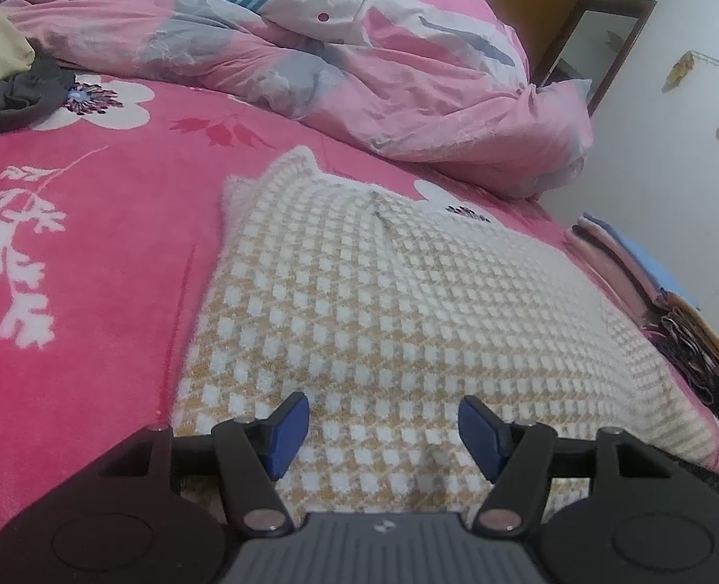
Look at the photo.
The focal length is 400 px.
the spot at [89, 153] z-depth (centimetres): 26.4
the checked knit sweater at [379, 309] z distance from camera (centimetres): 19.1
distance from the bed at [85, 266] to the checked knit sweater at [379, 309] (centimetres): 15.6
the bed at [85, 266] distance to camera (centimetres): 17.2
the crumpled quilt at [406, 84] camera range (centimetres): 68.0
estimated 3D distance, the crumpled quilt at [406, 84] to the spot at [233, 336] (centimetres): 68.1
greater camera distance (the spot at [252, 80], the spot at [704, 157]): spot at [704, 157]
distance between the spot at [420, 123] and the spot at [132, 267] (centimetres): 58.8
